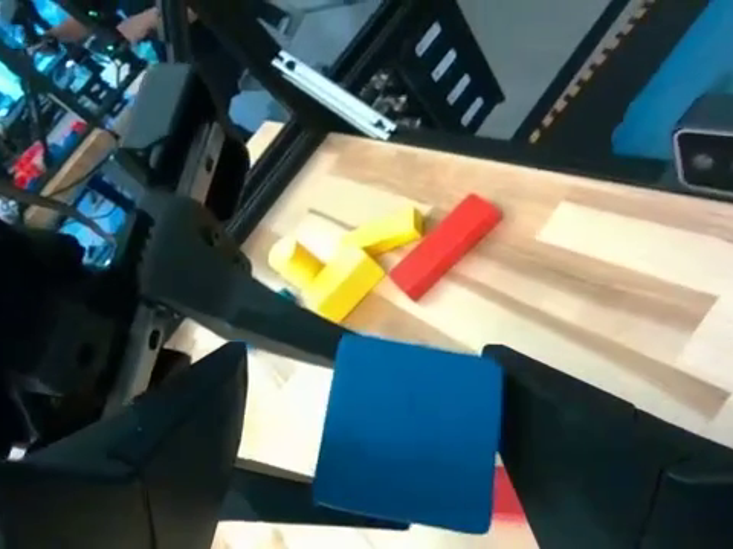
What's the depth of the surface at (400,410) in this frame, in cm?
Close to 9.0cm.

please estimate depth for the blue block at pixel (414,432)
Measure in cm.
I'd estimate 8.8cm.

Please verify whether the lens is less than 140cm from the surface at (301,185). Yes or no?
yes

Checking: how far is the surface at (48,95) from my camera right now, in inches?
Roughly 68.6in from the viewpoint.

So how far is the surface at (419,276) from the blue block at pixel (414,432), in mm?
Straight line: 284mm.

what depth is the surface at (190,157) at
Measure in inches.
The depth is 5.8in.

